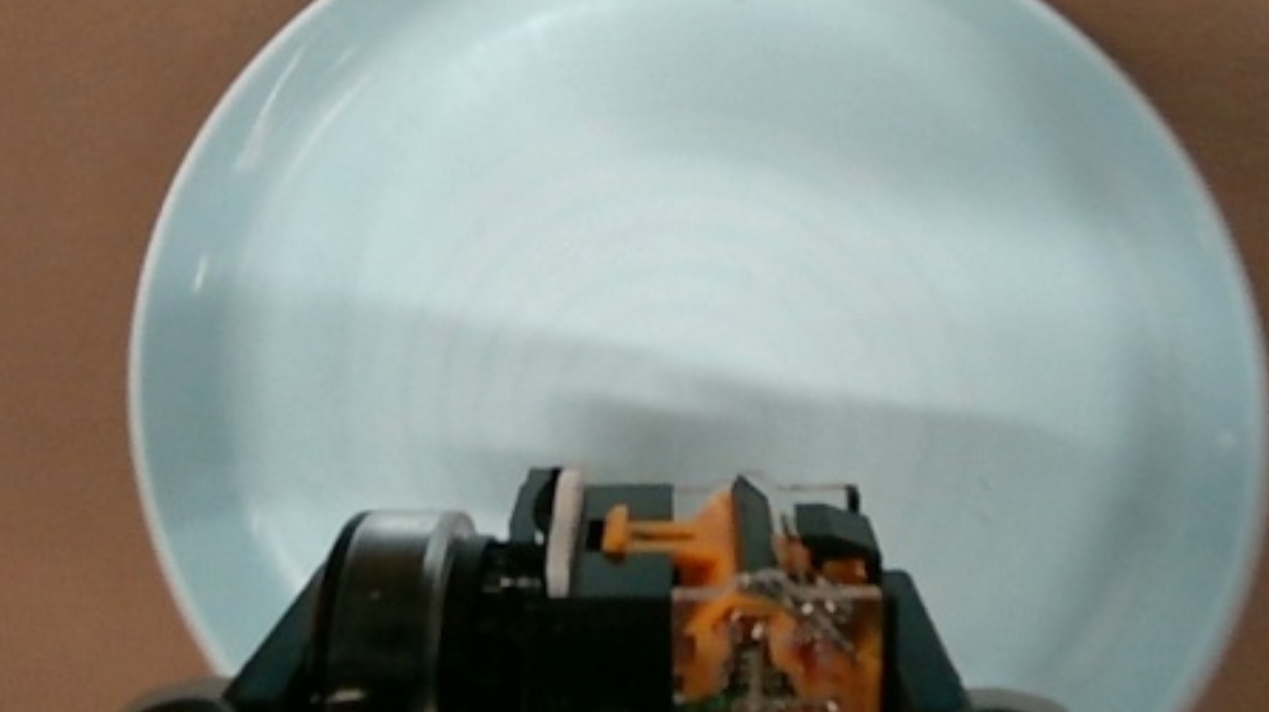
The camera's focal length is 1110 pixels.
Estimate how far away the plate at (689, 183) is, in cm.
17.2
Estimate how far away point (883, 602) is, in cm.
13.2
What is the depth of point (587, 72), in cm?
17.6
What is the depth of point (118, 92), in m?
0.189
